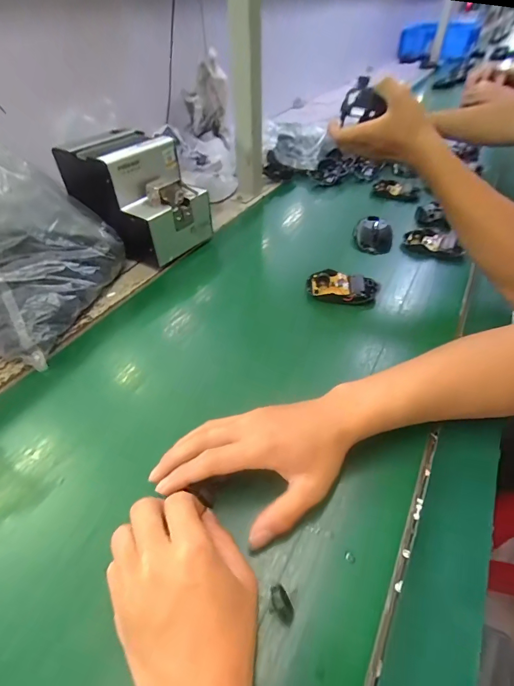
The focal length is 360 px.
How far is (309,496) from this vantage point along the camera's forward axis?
0.274m

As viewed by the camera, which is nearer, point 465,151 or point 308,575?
point 308,575

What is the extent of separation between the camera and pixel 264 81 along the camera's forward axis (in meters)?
2.425

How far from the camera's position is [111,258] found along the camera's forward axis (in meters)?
0.493

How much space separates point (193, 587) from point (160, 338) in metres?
0.387

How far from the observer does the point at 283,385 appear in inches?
21.03

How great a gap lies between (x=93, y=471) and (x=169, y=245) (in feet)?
1.173

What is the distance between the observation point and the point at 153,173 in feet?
1.813

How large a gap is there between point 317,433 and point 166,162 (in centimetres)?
46.7

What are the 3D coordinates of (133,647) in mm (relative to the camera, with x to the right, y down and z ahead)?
(-69, 171, 203)

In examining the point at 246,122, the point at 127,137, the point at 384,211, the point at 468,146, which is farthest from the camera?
the point at 468,146

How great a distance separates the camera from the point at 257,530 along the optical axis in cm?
26.3

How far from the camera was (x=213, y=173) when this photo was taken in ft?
2.478

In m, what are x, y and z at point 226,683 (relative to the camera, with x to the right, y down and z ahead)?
(-0.016, 0.174, 0.184)

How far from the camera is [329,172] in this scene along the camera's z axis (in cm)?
81.4

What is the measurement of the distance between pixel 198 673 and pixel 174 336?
411mm

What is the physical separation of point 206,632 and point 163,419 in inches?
15.68

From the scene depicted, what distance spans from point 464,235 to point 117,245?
459 mm

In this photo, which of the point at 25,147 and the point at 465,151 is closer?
the point at 25,147

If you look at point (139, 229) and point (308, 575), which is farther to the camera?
point (139, 229)

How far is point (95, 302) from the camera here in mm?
485

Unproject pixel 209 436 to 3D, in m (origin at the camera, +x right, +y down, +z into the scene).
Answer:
(-0.038, 0.075, 0.287)

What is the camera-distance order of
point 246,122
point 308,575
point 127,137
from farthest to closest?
1. point 246,122
2. point 127,137
3. point 308,575
